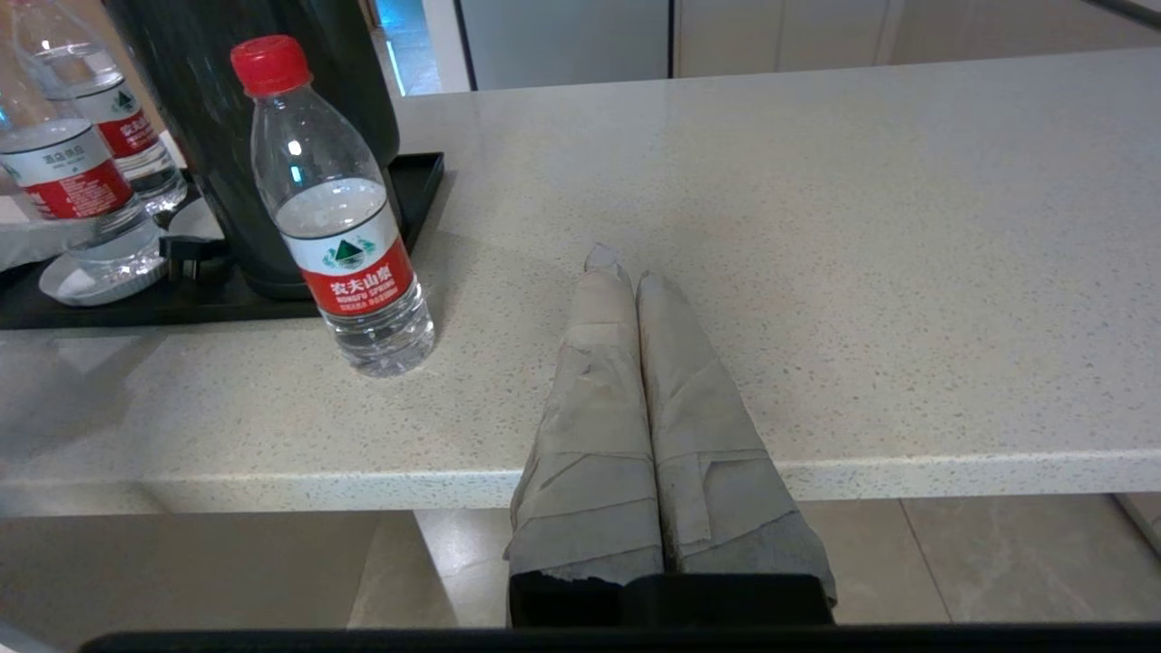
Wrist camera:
Prompt: In this picture, how far from the camera is the bottle at pixel (x=312, y=161) in meters?
Response: 0.291

Prompt: In this picture, how far from the camera is the black kettle tray in meters?
Response: 0.465

Prompt: What's the end-to-end length of the bottle at pixel (x=312, y=161) in meters?
Response: 0.202

